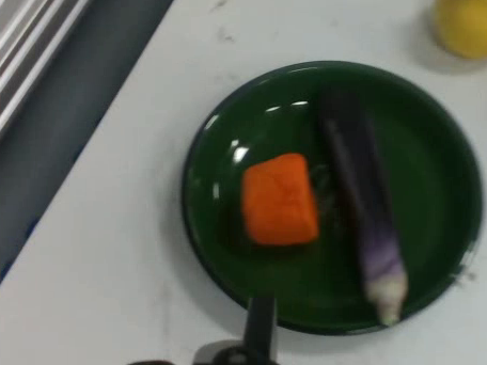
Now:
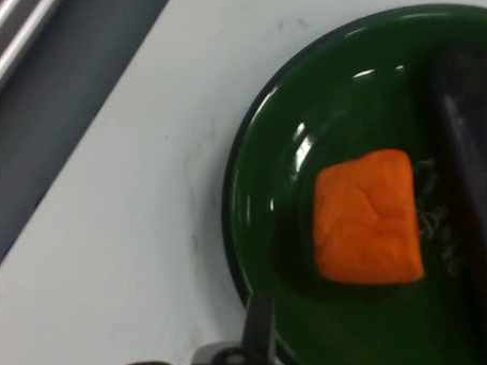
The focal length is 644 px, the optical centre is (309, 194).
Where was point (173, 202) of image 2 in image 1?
[145, 201]
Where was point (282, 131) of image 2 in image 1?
[221, 147]
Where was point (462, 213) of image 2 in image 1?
[341, 194]
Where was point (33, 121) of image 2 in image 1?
[35, 153]
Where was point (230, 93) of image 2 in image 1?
[182, 125]
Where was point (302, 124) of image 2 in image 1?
[234, 141]
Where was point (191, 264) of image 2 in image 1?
[159, 241]
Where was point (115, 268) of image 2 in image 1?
[105, 247]
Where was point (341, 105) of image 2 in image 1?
[260, 129]
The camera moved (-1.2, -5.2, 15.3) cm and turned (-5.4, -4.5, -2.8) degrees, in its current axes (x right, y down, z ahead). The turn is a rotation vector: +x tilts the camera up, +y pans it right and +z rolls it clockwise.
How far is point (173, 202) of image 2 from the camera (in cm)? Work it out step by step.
Same point in image 1: (145, 201)
Lens distortion: small
With the camera's turn undone = (145, 201) rotated by (5.4, 4.5, 2.8) degrees = (199, 134)
Disparity in y = 134 - 202 = -68 px
Pixels from centre = 134 - 194 = -60 px
Depth = (focal length * move down - pixels from centre * move ahead) / disparity = (644 * (-5.2) - (-60) * 15.3) / (-68) = (-3348.8 - (-918)) / (-68) = -2430.8 / (-68) = 35.7 cm
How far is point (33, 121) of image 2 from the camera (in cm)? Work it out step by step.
Same point in image 1: (35, 153)
Lens distortion: small
With the camera's turn undone = (35, 153) rotated by (5.4, 4.5, 2.8) degrees = (94, 82)
Disparity in x = 94 - 33 = 61 px
Pixels from centre = 94 - 309 = -215 px
Depth = (focal length * move right - pixels from centre * move ahead) / disparity = (644 * (-1.2) - (-215) * 15.3) / 61 = (-772.8 - (-3289.5)) / 61 = 2516.7 / 61 = 41.3 cm
